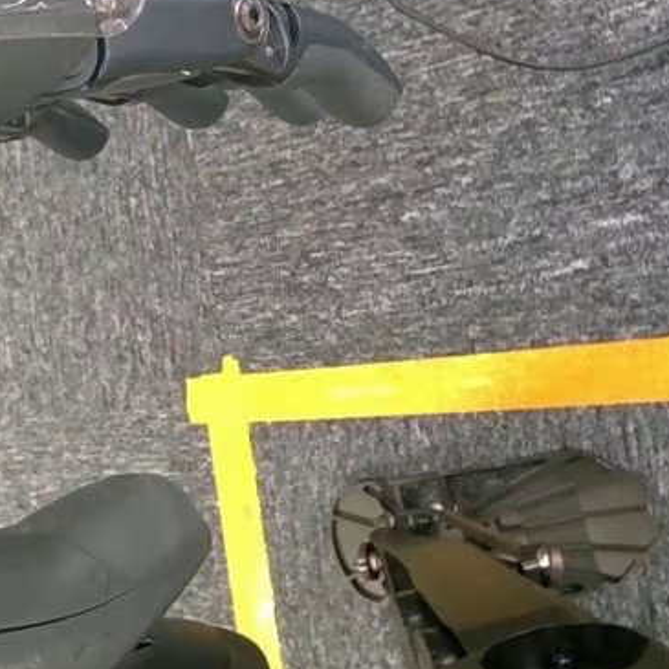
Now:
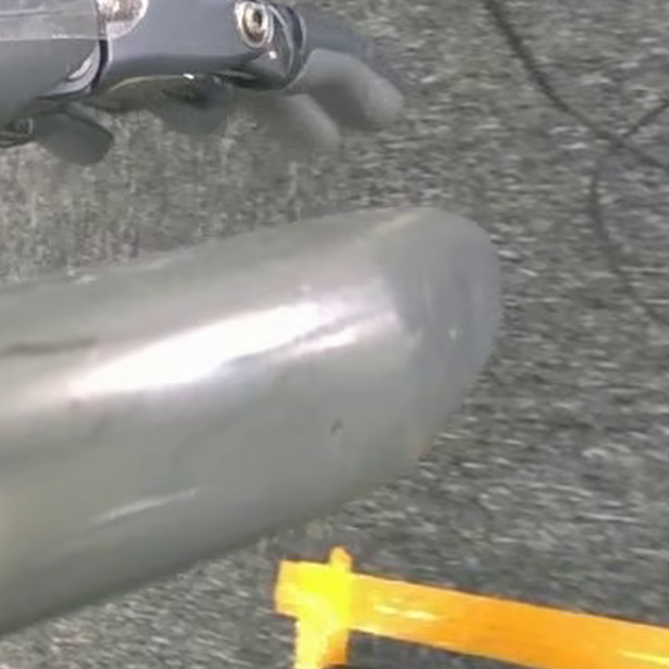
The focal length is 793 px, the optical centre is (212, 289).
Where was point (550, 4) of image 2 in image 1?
out of view
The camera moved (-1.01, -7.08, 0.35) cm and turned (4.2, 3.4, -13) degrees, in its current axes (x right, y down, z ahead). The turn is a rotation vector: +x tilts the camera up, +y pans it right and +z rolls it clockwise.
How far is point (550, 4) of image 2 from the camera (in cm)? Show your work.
Match in image 1: out of view, so can't triangulate
Estimated depth: about 55.9 cm
